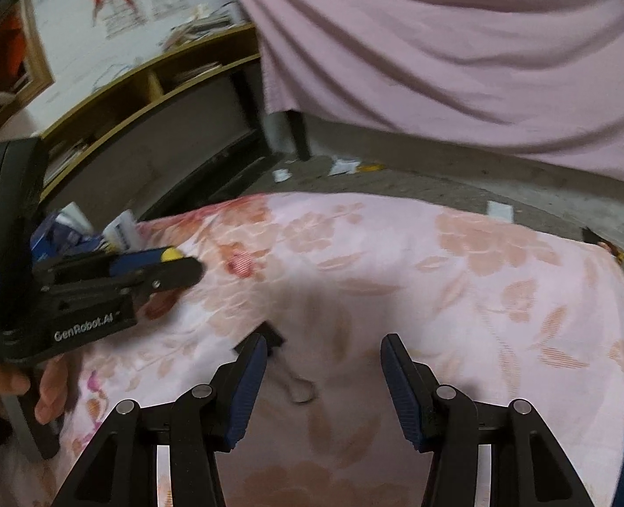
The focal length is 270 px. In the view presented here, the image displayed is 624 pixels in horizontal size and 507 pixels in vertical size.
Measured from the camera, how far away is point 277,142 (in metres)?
1.333

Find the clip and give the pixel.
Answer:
(272, 335)

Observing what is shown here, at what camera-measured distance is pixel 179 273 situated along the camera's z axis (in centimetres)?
15.7

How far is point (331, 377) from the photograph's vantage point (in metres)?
0.117

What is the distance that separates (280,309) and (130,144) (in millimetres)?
1123

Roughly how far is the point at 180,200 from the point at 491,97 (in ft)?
4.048

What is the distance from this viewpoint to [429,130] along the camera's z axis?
722 millimetres

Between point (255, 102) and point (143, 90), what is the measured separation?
2.220ft

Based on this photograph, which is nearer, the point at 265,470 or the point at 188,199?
the point at 265,470

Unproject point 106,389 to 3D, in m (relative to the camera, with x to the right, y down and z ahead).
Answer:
(-0.128, 0.081, 0.115)

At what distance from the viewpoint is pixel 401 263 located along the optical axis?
140mm

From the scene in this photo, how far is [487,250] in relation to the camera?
0.124 m

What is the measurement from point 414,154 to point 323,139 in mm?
423

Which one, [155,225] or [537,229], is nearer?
[155,225]

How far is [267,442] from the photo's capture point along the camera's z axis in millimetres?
98

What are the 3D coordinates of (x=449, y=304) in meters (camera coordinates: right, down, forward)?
(0.066, 0.024, 0.117)

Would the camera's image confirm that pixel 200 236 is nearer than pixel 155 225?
Yes

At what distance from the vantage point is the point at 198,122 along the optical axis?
1.077m
